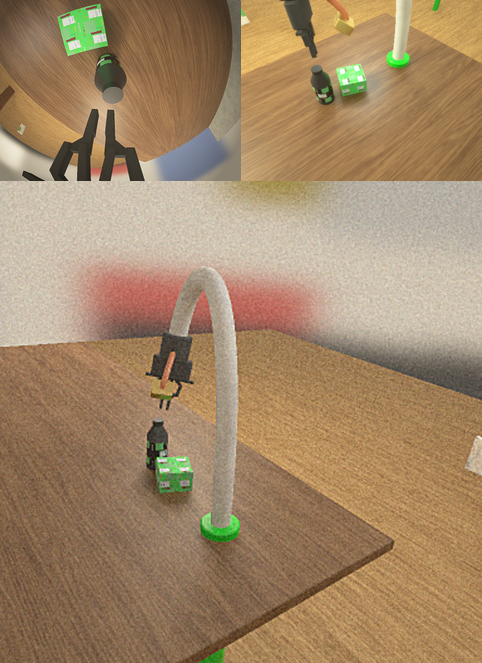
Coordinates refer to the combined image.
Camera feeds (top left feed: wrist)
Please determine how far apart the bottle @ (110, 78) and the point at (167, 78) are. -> 24.4 cm
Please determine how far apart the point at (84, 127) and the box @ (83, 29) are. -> 37.6 cm
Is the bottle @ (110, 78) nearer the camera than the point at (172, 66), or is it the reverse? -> the bottle @ (110, 78)
